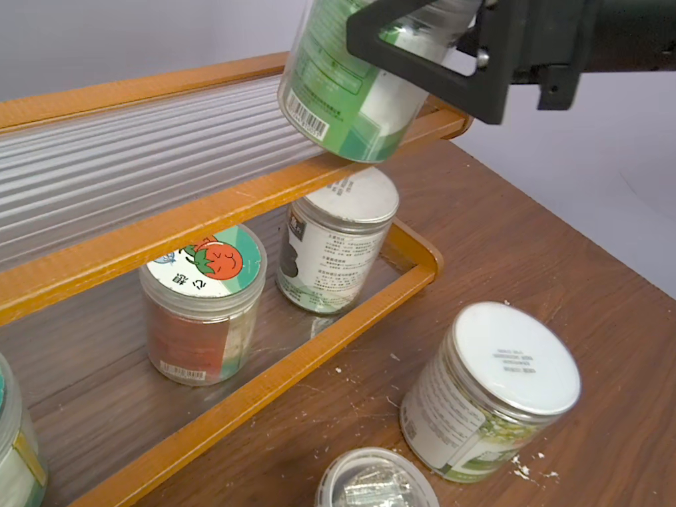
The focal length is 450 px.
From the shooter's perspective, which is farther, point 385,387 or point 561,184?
point 561,184

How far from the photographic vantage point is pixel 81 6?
412 millimetres

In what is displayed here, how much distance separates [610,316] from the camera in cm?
53.8

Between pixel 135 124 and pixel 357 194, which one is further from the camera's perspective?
pixel 357 194

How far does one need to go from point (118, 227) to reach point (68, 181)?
0.043 meters

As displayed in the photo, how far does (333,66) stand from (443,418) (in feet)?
0.729

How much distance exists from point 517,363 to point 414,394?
3.05 inches

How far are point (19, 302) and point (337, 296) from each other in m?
0.258

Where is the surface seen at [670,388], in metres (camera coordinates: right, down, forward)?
(0.321, 0.126, 0.482)

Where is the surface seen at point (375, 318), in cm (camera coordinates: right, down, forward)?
(3.0, 5.6, 40.3)

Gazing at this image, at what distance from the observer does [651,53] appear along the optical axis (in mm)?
220

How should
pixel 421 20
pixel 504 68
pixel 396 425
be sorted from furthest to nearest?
pixel 396 425 → pixel 421 20 → pixel 504 68

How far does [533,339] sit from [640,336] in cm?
28.0

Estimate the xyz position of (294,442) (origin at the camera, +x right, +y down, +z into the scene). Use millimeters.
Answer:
(-34, 132, 323)

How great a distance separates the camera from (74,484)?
0.826 feet

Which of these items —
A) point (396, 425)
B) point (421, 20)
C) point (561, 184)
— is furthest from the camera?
point (561, 184)

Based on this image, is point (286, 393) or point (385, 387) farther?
point (385, 387)

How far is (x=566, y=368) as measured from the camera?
31.1 centimetres

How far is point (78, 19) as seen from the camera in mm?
416

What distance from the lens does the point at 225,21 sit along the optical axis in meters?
0.526

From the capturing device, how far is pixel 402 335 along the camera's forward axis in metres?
0.430

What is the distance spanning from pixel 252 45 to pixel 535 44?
44.1 centimetres

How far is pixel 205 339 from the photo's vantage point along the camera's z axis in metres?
0.286
